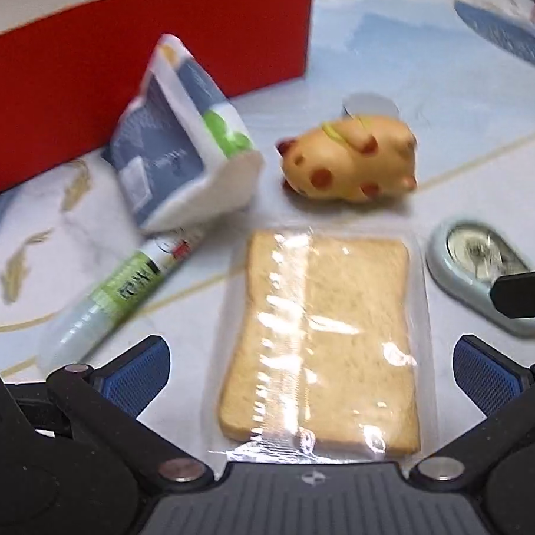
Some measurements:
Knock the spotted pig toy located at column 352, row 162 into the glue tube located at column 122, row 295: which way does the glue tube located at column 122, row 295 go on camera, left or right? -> left
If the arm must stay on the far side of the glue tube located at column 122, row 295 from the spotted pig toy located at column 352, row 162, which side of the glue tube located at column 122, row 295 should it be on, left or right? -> left
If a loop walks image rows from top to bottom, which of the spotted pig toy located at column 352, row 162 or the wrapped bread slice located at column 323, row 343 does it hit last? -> the wrapped bread slice
